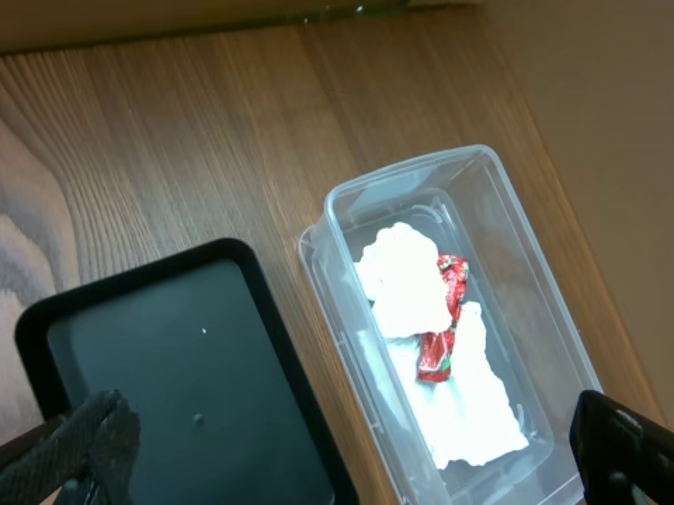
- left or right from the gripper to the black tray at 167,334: left
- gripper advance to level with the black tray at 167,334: 9.9 inches
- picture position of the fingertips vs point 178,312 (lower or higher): lower
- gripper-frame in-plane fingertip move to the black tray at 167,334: left 6.4 inches, down 6.5 inches
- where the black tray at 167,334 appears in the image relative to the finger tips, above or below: above
